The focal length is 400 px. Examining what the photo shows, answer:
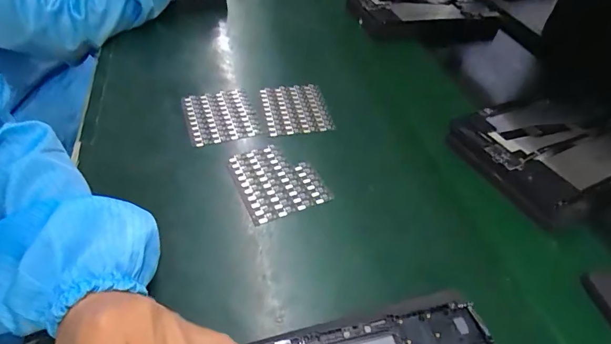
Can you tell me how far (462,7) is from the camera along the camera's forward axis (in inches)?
28.00

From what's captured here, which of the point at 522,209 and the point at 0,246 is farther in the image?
the point at 522,209

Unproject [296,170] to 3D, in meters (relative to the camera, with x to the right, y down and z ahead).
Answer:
(-0.010, -0.002, 0.420)

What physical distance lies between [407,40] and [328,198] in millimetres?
410

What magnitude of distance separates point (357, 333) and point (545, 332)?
163mm

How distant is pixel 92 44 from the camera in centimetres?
58.1

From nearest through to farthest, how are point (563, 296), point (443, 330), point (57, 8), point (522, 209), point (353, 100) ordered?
point (443, 330) < point (563, 296) < point (522, 209) < point (57, 8) < point (353, 100)

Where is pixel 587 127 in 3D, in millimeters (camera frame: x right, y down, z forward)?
(338, -53, 478)

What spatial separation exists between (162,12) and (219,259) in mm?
501

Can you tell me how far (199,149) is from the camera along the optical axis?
1.457 ft

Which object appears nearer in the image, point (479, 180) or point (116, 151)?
point (479, 180)

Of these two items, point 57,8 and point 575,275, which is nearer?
point 575,275

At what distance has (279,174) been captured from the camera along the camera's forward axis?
16.40 inches

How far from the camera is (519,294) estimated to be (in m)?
0.34

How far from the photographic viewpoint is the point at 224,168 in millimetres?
420

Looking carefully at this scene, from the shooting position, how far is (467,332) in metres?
0.28

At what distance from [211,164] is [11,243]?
0.19 metres

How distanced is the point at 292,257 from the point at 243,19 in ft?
2.04

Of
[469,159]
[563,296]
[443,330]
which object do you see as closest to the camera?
[443,330]

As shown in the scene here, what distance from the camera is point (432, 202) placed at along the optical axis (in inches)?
15.40

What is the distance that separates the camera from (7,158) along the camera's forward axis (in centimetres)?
31.8

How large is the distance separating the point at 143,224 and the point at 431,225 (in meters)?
0.25

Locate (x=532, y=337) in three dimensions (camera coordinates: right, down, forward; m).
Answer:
(0.180, 0.131, 0.315)
